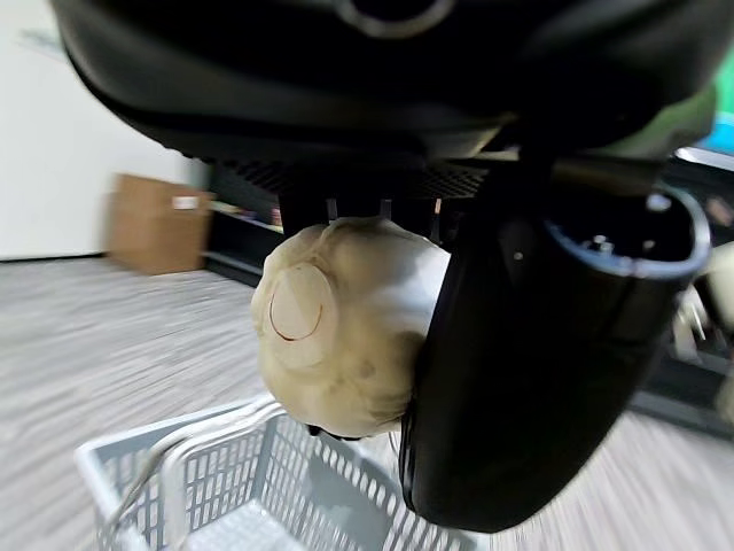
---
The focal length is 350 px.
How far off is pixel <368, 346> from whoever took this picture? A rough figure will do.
Roughly 8 cm.
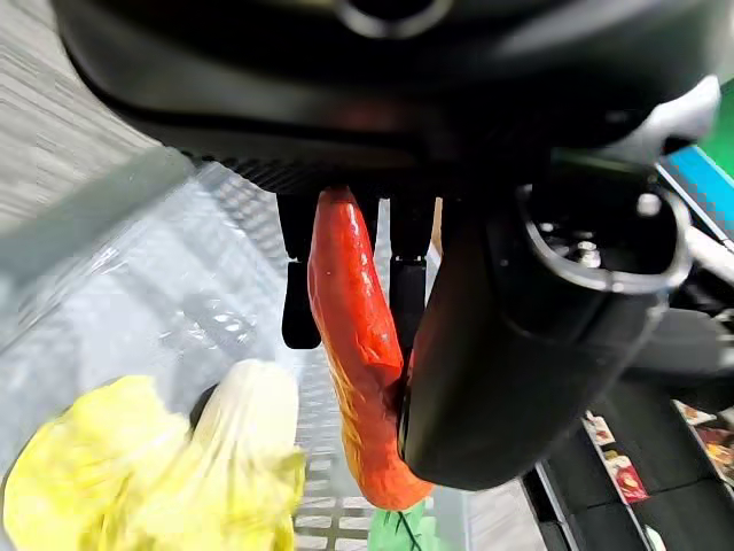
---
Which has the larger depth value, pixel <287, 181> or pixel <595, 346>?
Pixel <287, 181> is further away.
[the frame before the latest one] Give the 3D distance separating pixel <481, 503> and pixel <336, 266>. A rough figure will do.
Roughly 6 cm.
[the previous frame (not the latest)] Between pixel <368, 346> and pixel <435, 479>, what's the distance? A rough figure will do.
3 cm
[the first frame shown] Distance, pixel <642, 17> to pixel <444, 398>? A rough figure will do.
Best guess: 6 cm.
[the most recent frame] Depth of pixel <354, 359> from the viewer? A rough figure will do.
The depth is 8 cm.
